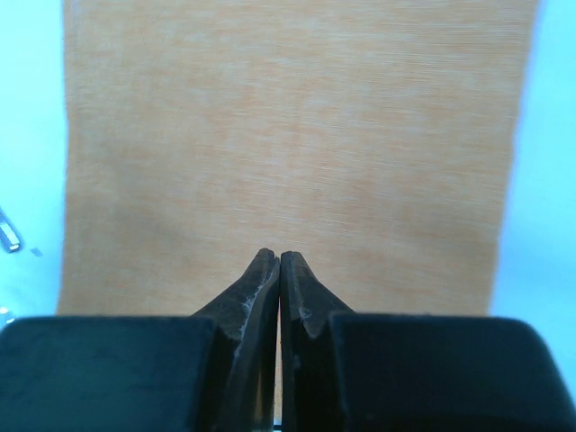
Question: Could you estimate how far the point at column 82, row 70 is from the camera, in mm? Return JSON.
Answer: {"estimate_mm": 302}

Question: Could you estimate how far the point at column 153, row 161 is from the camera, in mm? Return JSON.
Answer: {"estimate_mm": 303}

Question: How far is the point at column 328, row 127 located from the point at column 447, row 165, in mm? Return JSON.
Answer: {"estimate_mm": 99}

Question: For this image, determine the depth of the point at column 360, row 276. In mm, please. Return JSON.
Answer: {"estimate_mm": 295}

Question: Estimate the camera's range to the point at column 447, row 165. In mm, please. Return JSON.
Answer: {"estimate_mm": 279}

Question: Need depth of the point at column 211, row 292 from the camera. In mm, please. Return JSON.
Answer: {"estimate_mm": 311}

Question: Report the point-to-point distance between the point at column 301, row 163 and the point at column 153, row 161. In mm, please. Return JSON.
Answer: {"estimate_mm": 126}

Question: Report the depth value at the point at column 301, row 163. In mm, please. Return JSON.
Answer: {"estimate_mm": 292}

